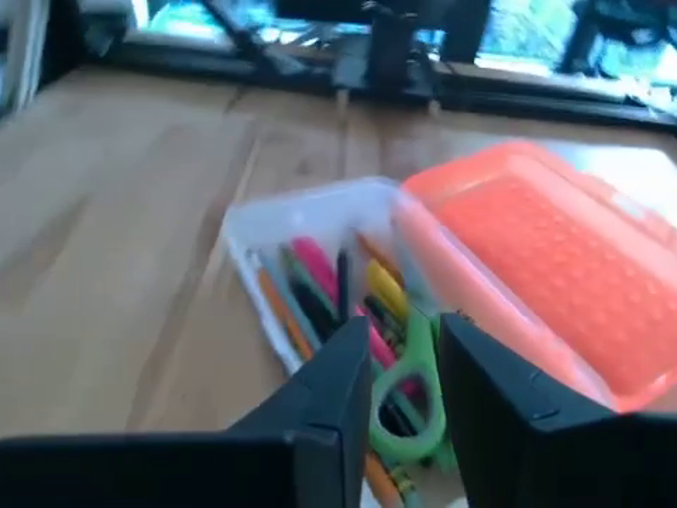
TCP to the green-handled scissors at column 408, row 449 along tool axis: 0.07 m
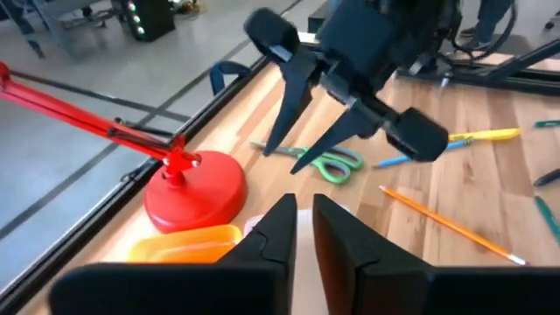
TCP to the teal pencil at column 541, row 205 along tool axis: 0.24 m
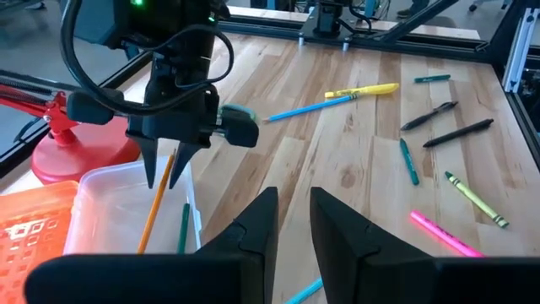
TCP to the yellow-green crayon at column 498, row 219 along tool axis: 0.18 m
